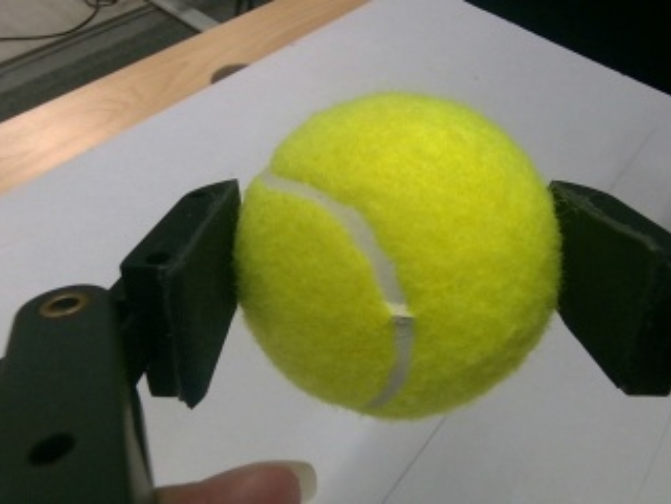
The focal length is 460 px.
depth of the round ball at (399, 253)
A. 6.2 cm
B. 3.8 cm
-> A
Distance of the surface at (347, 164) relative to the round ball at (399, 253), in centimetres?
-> 1.5 cm
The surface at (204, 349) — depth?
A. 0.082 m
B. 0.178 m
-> A
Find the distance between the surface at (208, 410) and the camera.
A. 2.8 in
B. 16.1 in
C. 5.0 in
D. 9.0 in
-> D
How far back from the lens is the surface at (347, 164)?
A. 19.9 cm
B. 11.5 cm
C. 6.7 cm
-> C
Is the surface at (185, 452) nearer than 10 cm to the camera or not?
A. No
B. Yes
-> A
